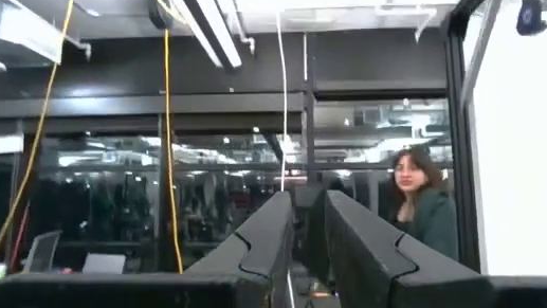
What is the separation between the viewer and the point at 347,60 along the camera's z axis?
2.279 metres

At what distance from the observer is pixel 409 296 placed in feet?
0.173

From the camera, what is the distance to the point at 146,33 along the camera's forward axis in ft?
8.067

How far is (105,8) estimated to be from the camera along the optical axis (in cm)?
219.9

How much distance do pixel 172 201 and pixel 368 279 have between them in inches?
122.86

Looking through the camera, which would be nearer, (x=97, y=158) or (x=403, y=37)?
(x=403, y=37)

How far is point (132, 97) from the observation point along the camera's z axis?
2538 millimetres

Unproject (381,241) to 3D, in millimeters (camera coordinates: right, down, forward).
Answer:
(22, 18, 70)

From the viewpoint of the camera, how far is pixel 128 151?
10.040ft

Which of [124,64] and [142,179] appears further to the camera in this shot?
[142,179]

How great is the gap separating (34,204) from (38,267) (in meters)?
0.760

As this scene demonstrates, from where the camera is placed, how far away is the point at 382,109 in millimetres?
2592

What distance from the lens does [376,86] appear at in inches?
88.30

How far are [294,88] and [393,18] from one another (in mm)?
765

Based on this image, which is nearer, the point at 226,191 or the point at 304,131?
the point at 304,131

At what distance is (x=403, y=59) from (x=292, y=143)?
974 mm

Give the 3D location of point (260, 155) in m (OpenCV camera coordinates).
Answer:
(-0.112, 0.008, 3.053)

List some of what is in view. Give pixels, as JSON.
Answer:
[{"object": "person", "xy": [419, 201]}]
